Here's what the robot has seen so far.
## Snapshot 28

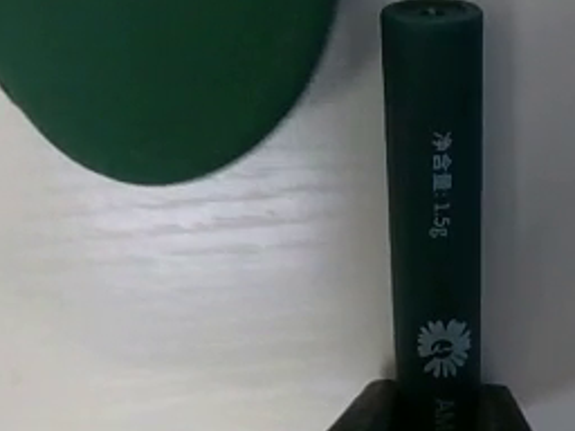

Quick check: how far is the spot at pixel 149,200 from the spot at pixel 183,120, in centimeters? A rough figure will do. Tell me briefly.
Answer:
Somewhere around 2 cm.
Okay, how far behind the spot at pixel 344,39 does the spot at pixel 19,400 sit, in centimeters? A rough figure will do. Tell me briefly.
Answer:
Around 4 cm deeper.
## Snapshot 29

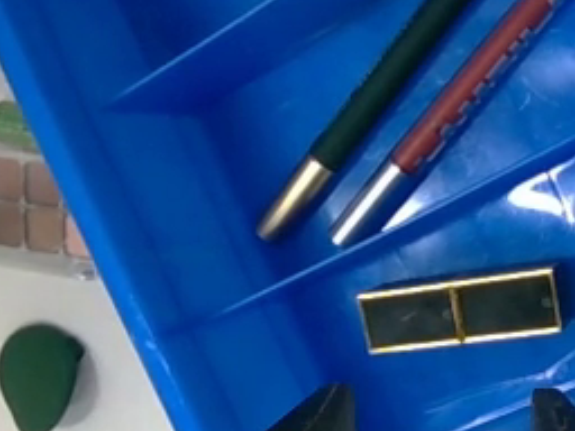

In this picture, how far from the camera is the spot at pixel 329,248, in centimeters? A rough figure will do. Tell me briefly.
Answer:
Around 35 cm.
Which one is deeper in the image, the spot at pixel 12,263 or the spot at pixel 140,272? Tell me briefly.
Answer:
The more distant is the spot at pixel 12,263.
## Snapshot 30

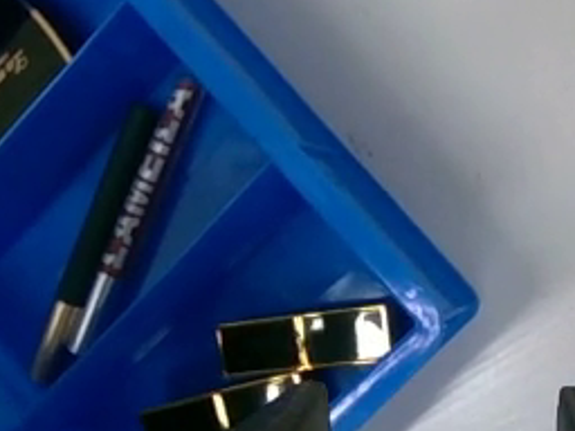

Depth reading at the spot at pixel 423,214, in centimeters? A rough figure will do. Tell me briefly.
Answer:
It's about 36 cm away.
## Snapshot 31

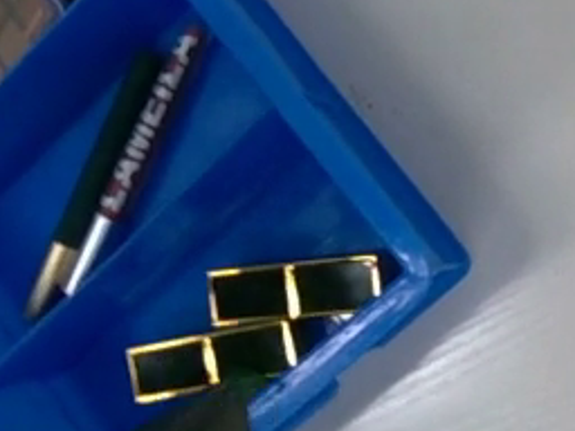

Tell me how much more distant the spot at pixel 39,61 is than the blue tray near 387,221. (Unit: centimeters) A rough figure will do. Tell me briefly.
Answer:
Roughly 9 cm.
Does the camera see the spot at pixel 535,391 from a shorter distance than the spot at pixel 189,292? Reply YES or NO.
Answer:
YES
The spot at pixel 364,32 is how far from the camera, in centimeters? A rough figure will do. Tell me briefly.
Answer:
Close to 38 cm.
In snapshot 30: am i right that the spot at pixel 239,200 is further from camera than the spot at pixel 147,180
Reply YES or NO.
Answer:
NO
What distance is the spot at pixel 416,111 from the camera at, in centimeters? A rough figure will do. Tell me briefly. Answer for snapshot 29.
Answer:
About 33 cm.
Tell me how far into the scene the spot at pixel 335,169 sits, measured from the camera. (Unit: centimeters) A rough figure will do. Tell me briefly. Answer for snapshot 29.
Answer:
That's 34 cm.
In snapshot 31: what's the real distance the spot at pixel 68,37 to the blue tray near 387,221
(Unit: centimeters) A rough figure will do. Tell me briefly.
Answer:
They're about 16 cm apart.
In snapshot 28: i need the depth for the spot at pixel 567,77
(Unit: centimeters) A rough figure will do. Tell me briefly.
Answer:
It's 12 cm away.
